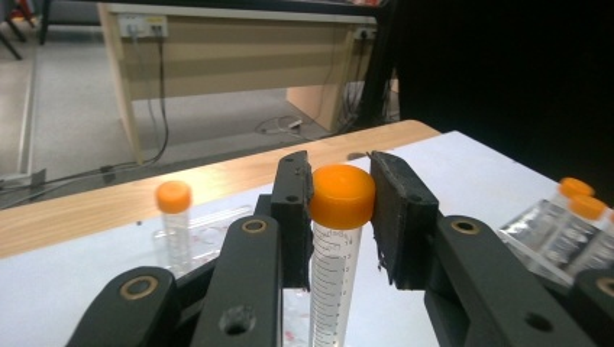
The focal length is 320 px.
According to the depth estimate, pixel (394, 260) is 8.2 cm from the camera.
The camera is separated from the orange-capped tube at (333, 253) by 9.9 cm.
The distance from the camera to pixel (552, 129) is 101.0 cm.
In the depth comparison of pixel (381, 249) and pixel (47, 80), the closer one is pixel (381, 249).
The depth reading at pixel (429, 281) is 7.9 cm.
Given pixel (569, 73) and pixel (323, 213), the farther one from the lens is pixel (569, 73).
